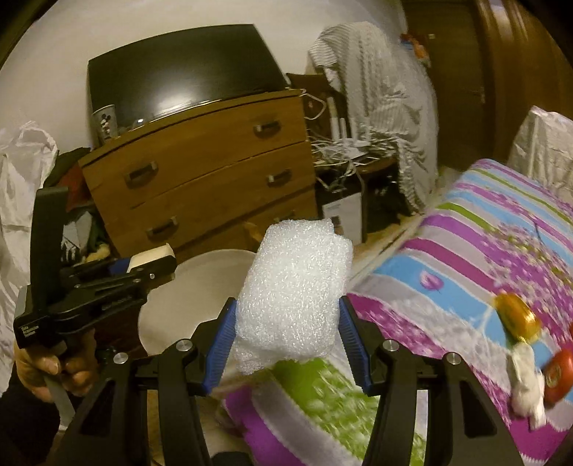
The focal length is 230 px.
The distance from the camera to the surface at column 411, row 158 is 114.6 centimeters.
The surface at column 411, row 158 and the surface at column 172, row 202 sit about 125.7 centimeters from each other.
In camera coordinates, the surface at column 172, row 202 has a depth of 62.7 centimeters.
